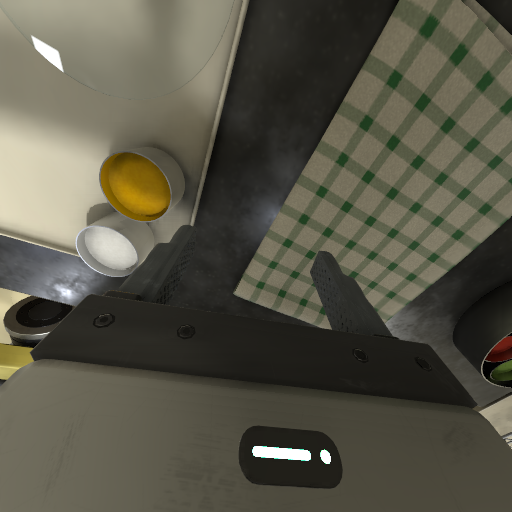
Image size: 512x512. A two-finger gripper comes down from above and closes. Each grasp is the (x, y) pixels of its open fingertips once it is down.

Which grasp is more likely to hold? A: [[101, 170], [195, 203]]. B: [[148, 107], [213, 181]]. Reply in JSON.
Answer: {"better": "A", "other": "slips"}

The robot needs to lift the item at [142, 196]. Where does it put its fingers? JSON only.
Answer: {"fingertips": [[124, 137], [177, 217]]}

